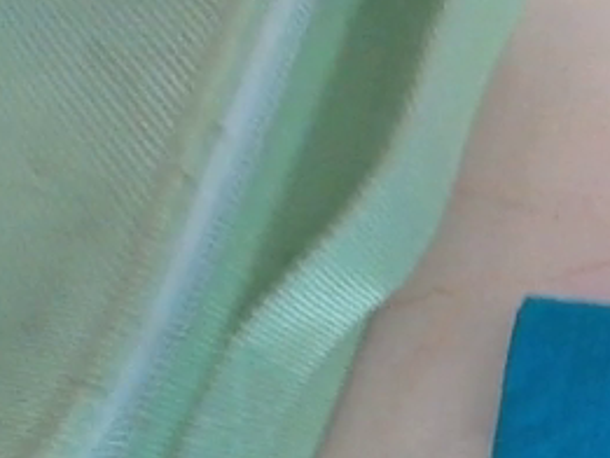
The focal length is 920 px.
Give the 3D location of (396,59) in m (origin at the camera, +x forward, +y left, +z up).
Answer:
(0.179, -0.018, 0.032)

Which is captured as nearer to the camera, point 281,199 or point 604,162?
point 281,199

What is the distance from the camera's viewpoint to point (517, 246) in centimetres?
21.4

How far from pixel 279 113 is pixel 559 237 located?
9.0cm

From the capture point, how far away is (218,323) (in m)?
0.15

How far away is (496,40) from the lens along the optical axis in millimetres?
203

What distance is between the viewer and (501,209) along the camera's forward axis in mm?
220

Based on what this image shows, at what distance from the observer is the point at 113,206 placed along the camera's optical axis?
14.7 cm

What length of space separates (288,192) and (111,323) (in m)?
0.04

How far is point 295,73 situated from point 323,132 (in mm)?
14

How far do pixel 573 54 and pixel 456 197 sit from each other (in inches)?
1.88

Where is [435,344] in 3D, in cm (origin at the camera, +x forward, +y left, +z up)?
(21.2, -3.0, -2.7)

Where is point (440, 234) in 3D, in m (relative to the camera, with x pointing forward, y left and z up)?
(0.223, -0.033, -0.001)

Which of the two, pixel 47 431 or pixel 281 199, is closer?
pixel 47 431

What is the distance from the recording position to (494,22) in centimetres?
19.9

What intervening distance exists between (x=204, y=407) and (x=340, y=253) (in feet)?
0.12

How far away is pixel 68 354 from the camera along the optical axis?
137 mm

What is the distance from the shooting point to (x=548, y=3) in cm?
23.9

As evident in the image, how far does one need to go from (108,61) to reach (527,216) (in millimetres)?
104

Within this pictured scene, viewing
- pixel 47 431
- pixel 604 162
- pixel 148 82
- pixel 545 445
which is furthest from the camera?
pixel 604 162

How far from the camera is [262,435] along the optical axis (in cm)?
17.8

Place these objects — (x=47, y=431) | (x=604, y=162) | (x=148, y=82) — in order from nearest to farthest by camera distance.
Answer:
(x=47, y=431), (x=148, y=82), (x=604, y=162)

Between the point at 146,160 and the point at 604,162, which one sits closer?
the point at 146,160
